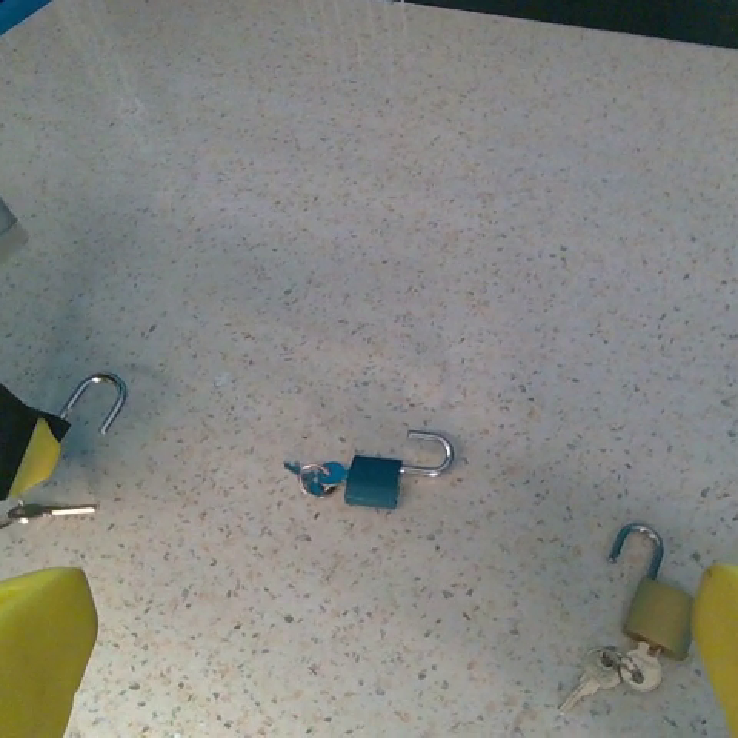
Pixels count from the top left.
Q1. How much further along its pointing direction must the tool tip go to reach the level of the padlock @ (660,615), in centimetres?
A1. 10.7 cm

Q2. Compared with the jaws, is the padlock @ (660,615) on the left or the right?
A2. right

